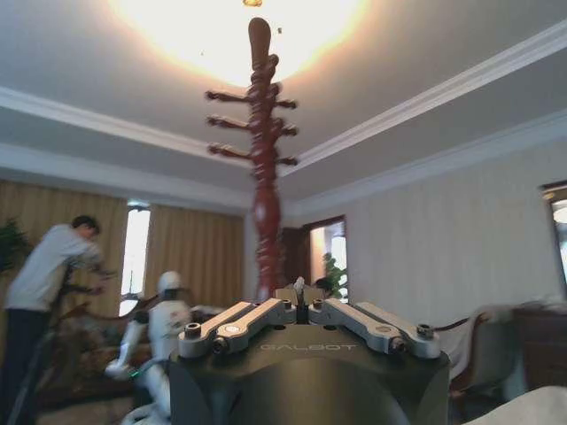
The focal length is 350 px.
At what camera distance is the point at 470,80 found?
259.1 centimetres

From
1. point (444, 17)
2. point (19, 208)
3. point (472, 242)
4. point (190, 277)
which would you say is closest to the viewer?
point (444, 17)

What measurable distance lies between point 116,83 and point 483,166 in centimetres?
341.0

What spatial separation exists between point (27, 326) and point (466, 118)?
150.12 inches

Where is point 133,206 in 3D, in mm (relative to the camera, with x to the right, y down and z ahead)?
(-2069, -111, 4892)

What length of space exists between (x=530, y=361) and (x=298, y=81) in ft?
8.834

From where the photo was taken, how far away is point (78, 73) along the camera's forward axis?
258.6 centimetres

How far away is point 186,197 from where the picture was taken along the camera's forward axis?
15.360ft

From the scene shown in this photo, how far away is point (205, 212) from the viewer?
17.809 ft

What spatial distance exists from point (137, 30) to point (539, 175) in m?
3.370

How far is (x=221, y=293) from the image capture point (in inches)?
207.19

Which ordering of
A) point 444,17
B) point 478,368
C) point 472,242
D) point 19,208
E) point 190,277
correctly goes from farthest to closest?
point 190,277, point 19,208, point 472,242, point 478,368, point 444,17

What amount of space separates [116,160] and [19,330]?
7.107 feet

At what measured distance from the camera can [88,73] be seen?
258.6 cm

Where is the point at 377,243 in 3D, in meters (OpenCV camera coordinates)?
(1.224, 0.355, 4.323)

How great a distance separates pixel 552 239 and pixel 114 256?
4.786m

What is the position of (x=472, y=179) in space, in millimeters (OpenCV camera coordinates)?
(1939, -355, 3464)

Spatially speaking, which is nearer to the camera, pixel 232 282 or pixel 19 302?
pixel 19 302

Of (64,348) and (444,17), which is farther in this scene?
(64,348)

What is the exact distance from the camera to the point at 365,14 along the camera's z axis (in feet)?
6.728

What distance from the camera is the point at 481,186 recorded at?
133.50 inches

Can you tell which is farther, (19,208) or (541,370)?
(19,208)

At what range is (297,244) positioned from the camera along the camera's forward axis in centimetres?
530.3
